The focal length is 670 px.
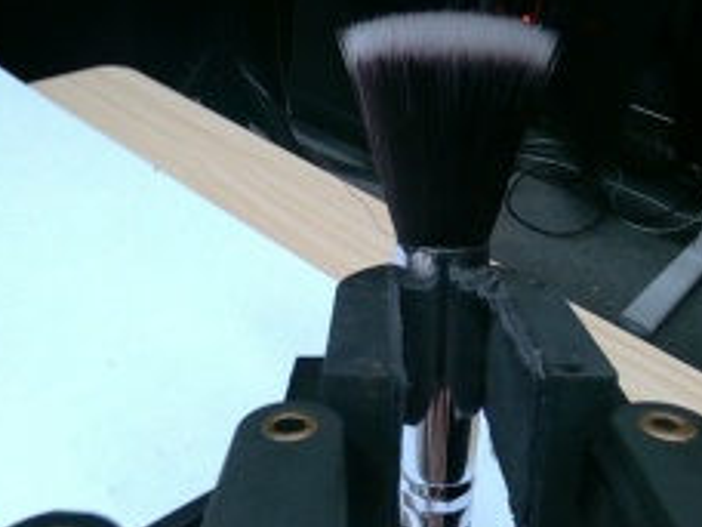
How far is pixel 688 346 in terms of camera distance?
1.301 meters

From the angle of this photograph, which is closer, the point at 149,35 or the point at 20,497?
the point at 20,497

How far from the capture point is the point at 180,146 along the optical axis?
481 mm

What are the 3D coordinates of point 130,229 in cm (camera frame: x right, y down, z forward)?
(-11.6, -1.8, 36.3)

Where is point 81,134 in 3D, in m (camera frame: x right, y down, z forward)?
(-0.173, -0.083, 0.443)

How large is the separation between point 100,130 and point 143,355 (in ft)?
0.841

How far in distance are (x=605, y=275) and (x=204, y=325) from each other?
4.395 feet

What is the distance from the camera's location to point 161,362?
0.287 meters

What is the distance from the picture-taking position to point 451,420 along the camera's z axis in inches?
3.60

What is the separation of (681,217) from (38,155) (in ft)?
5.468

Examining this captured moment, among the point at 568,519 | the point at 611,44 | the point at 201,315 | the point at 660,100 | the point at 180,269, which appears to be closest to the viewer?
the point at 568,519

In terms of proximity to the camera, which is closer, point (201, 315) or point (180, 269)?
point (201, 315)

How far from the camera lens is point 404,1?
4.986ft

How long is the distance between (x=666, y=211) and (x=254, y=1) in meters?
1.165

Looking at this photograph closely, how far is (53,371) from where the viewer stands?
279 millimetres

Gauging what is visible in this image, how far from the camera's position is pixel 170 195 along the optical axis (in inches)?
15.43

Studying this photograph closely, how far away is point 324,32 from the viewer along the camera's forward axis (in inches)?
67.23
